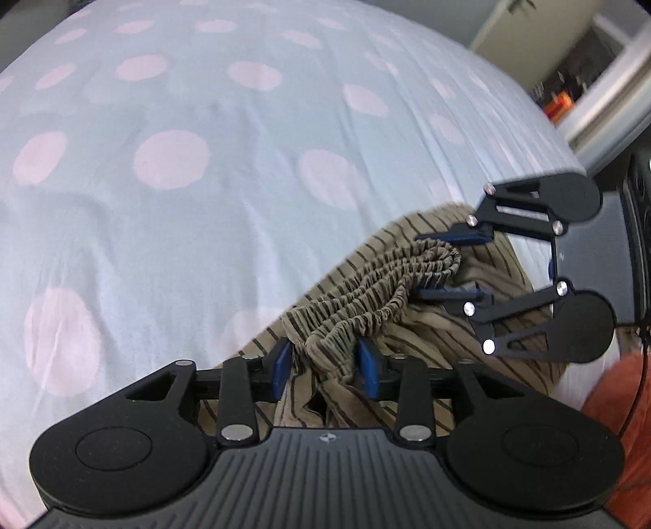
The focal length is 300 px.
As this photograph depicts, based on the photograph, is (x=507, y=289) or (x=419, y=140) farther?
(x=419, y=140)

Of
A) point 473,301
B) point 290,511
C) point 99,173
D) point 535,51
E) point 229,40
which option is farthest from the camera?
point 535,51

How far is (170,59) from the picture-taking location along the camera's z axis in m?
0.301

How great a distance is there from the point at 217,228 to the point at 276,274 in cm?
5.8

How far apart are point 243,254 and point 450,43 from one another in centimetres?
121.1

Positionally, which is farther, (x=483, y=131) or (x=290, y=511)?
(x=483, y=131)

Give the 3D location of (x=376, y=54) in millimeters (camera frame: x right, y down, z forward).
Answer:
(95, -424, 486)

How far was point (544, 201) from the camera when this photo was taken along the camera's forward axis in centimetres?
16.0

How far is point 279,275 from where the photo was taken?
222 millimetres

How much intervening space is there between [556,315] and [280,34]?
55.8cm

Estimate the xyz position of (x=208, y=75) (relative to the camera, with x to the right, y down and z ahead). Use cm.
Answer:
(-14.7, -24.2, 30.3)

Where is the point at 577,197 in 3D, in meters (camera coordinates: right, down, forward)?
(0.162, -0.048, 0.145)

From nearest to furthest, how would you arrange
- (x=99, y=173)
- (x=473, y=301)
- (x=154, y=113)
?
(x=473, y=301) → (x=99, y=173) → (x=154, y=113)

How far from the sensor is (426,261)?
204mm

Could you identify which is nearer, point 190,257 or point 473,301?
point 473,301

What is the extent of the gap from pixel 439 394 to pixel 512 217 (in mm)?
141

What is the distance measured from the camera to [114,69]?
0.266m

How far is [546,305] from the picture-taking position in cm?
15.0

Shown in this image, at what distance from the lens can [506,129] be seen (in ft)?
1.843

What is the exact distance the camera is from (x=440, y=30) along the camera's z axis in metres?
1.446

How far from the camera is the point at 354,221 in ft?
0.878

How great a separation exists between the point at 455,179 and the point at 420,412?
0.360 meters

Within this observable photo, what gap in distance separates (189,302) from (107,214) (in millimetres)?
105
